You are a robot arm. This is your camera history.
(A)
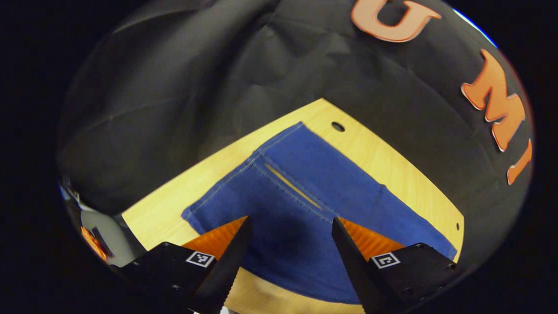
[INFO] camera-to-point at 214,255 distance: 76 mm
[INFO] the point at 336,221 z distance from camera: 131 mm
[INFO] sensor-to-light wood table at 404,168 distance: 471 mm
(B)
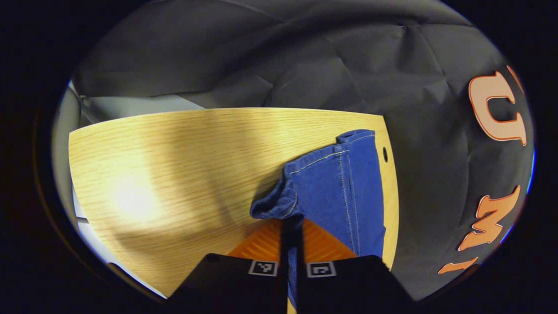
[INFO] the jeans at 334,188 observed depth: 200 mm
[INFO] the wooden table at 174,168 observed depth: 93 mm
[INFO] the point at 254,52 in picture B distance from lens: 475 mm
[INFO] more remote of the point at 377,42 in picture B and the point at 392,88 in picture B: The point at 392,88 in picture B
